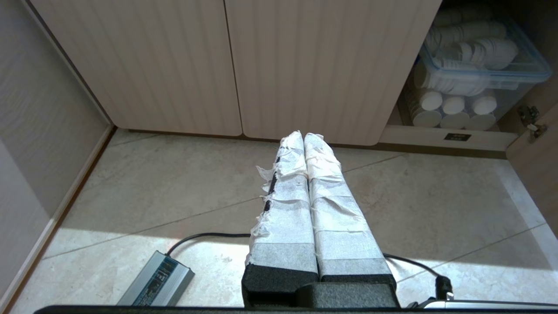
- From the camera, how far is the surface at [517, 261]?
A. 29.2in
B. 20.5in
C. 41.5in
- A
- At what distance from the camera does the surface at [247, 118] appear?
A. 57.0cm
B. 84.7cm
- B
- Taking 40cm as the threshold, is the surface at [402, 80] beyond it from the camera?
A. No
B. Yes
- B
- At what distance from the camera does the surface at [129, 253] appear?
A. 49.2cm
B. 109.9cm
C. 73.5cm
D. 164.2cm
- C
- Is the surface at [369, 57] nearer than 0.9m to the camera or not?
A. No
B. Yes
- B
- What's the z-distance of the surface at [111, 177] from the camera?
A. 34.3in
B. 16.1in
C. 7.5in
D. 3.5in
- A
